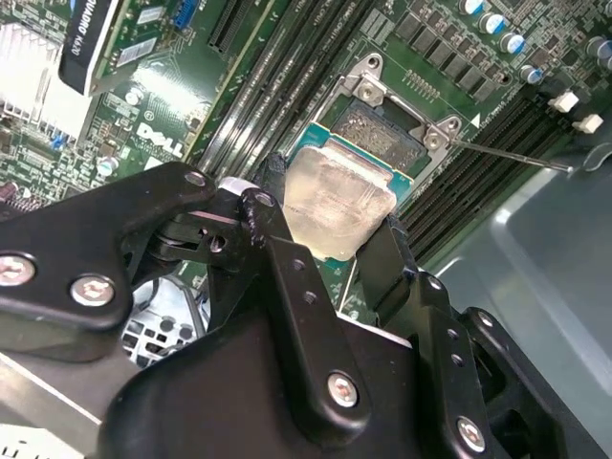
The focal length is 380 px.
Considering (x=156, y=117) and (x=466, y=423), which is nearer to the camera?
(x=466, y=423)

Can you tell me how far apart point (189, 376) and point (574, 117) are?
0.217 meters

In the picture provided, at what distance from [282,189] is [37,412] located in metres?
0.090

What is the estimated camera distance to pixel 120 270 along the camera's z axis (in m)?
0.067

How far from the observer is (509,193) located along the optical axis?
22.9 cm

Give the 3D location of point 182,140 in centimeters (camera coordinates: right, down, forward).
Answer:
(-6.7, -4.9, 21.0)

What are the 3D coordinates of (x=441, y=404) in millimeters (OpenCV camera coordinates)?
(26, 33, 70)

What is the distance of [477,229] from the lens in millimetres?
242

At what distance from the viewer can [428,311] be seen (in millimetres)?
99

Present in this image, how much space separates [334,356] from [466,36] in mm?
176

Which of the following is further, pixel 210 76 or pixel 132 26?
pixel 210 76

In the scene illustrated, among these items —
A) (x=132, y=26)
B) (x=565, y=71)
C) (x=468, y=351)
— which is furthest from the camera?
(x=565, y=71)

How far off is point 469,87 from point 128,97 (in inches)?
6.84

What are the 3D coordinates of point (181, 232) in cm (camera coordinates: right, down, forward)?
(-3.2, 0.1, 10.0)

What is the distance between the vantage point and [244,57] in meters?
0.159

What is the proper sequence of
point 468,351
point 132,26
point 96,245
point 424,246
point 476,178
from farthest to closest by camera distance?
point 424,246
point 476,178
point 132,26
point 468,351
point 96,245

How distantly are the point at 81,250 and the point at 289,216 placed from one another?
89 millimetres

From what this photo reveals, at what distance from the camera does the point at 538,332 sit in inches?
7.00

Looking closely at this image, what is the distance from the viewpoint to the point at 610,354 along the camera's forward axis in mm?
149

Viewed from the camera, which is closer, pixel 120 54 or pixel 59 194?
pixel 120 54

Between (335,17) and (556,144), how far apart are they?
5.52 inches

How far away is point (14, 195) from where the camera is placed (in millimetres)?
228

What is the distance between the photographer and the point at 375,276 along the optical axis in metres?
0.139
